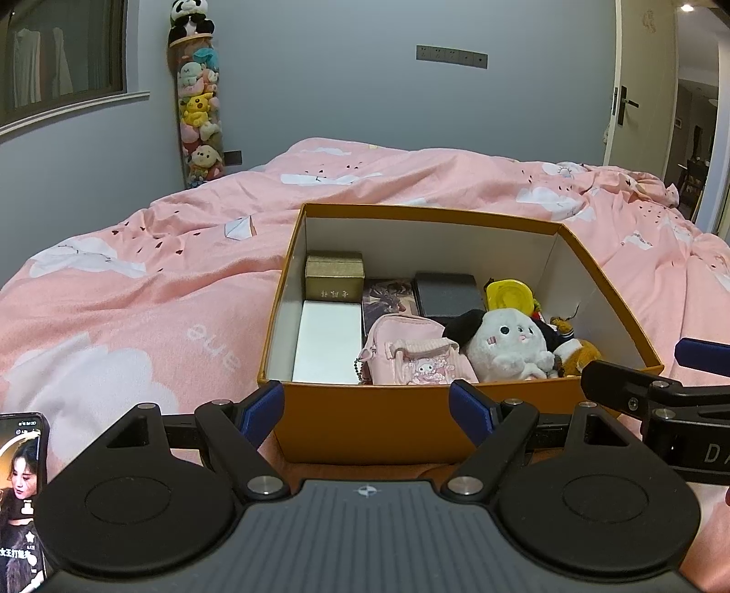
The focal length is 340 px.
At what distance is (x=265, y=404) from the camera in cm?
11.7

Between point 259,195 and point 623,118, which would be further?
point 623,118

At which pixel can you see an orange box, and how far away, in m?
[388,420], 0.202 m

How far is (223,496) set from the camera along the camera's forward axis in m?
0.054

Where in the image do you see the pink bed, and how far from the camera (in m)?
(137,283), 0.290 m

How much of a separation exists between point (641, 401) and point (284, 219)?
464 millimetres

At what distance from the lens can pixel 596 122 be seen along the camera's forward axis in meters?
1.584

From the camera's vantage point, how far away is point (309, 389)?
0.591ft

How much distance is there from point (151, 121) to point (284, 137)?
813 mm

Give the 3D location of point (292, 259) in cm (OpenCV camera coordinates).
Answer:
(-6.2, -3.8, 27.7)

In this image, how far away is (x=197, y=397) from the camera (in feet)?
0.618

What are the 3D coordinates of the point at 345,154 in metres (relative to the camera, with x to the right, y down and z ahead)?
(-0.067, -0.458, 0.961)

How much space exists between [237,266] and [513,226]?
0.303 m

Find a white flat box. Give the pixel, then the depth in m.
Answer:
[326, 342], 0.307 m

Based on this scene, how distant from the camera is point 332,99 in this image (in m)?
1.707

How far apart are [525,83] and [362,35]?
1.001 m

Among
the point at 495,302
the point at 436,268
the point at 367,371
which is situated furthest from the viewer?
the point at 436,268

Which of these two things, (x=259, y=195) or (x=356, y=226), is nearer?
(x=356, y=226)

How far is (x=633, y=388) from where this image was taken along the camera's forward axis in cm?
10.0

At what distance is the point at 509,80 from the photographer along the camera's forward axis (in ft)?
5.159

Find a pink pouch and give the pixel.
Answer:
(411,358)

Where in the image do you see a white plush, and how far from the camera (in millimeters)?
(507, 345), 258 millimeters

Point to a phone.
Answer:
(21, 493)
